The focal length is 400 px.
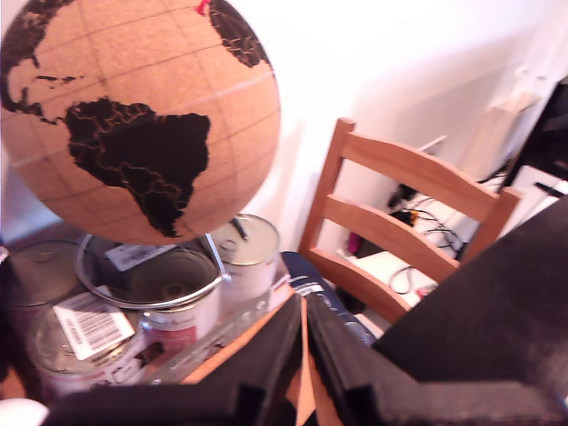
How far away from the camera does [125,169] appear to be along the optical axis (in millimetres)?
258

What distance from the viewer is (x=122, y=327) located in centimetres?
38.5

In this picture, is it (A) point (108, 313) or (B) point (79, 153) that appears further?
(A) point (108, 313)

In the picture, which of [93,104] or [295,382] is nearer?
[295,382]

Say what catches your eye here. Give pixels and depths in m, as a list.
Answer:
- cork globe [138, 116]: 0.248 m

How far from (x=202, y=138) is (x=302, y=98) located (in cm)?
45.9

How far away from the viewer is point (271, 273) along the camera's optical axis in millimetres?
498

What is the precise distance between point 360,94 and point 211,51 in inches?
23.68

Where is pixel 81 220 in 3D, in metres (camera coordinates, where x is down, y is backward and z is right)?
(0.006, -0.287, -0.146)

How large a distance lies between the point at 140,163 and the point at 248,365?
203 millimetres

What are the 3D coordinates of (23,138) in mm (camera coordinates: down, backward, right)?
(-47, -259, -169)

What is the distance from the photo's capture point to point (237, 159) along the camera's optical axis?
0.290 metres

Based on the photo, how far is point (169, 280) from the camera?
1.420 feet

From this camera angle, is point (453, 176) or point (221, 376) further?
point (453, 176)

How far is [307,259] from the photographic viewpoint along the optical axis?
2.796 ft

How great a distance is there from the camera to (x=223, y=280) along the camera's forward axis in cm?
45.3

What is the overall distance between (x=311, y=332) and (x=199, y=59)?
20.3 cm

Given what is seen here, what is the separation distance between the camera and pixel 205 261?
460mm
